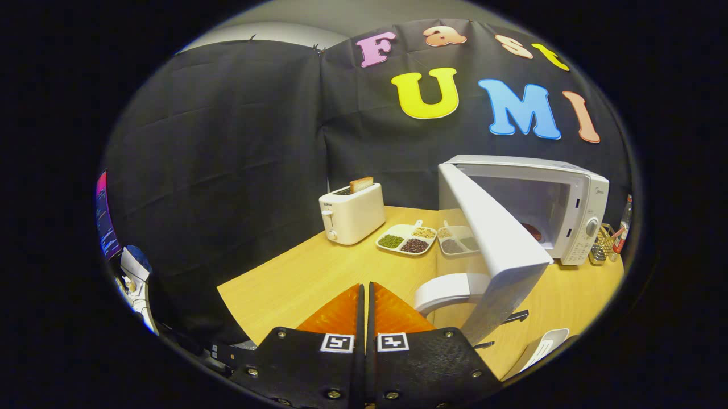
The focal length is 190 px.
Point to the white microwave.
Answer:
[569,204]

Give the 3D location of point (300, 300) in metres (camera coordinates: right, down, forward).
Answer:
(-0.147, 0.217, 0.338)

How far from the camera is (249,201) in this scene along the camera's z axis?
691mm

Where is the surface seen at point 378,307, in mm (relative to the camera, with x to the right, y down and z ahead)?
(6, 70, 104)

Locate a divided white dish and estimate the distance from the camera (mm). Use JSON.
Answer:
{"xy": [406, 238], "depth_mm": 540}

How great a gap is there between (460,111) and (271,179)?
0.90 m

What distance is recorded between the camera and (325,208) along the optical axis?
520mm

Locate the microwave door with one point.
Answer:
(492,250)

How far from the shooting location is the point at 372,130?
2.773 feet

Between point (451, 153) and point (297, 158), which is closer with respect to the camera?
point (451, 153)

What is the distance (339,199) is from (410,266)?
0.27 meters

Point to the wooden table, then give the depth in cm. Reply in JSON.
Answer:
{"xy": [296, 278], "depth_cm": 42.2}

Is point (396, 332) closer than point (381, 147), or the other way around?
point (396, 332)

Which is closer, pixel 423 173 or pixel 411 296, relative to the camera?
pixel 411 296

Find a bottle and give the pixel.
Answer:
[625, 228]

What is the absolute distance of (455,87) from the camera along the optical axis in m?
0.56

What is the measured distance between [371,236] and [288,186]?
0.52m

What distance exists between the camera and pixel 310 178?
3.093 feet

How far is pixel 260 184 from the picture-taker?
72.3 cm

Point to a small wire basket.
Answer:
(603, 245)

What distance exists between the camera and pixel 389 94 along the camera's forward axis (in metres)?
0.73

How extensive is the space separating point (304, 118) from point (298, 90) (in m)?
0.21

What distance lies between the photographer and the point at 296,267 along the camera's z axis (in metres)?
0.47
